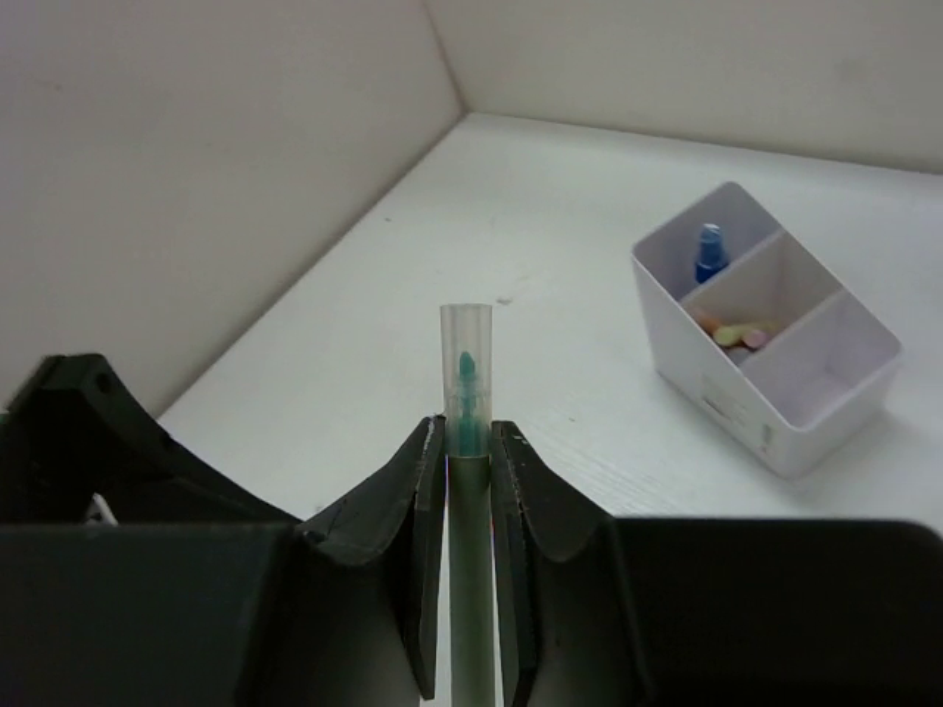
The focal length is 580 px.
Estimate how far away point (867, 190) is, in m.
0.529
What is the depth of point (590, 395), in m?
0.493
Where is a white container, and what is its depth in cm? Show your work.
Location: (803, 394)
Edges: (653, 232), (855, 430)
Size in pixels = √((855 - 653)² + (430 - 232)²) = 283 px
True size ≈ 19.0 cm
Depth = focal length × true size / size in pixels = 580 × 19.0 / 283 = 38.9 cm
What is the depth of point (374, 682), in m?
0.061
